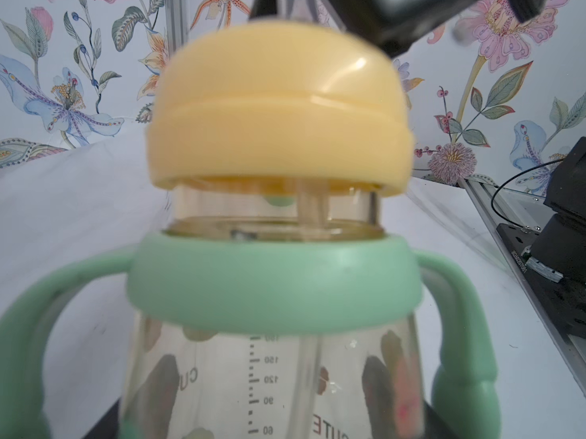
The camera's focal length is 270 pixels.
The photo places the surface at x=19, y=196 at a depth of 31.9 cm.
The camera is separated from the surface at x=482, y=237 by 41.0 cm.
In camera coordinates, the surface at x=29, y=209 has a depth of 30.0 cm.
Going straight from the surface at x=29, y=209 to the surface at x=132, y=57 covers 44.1 cm.
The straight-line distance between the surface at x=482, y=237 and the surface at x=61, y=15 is 77.0 cm.
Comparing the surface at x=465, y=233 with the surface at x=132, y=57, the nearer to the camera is the surface at x=465, y=233.
